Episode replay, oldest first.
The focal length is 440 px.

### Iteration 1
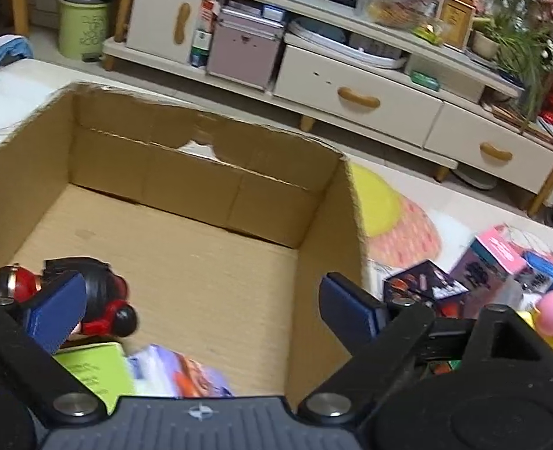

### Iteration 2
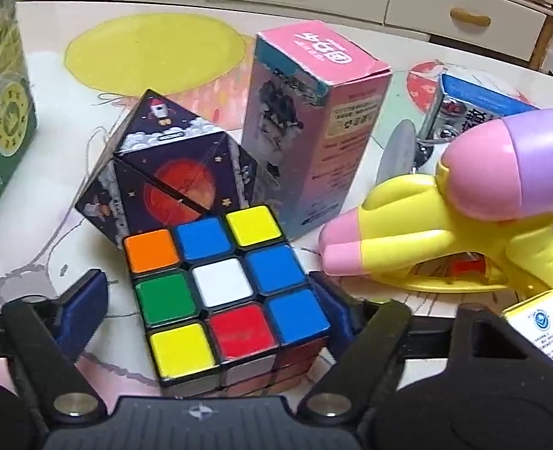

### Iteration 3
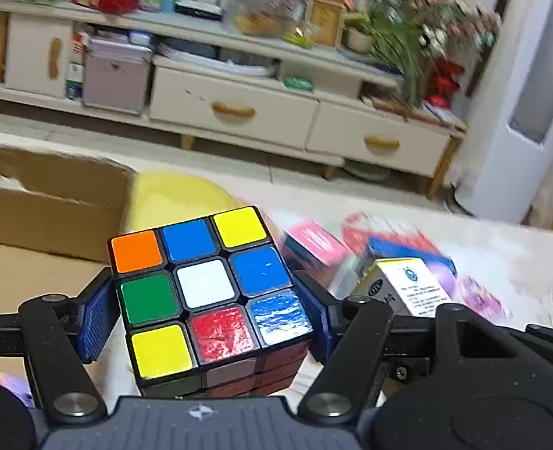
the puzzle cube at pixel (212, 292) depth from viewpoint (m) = 0.12
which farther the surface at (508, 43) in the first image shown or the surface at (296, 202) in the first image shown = surface at (508, 43) in the first image shown
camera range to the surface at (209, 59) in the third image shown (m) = 1.25
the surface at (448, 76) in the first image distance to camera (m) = 1.27
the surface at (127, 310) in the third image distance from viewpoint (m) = 0.11
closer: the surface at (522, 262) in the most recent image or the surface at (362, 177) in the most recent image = surface at (522, 262) in the most recent image
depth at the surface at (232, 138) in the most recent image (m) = 1.39
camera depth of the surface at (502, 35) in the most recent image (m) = 1.30
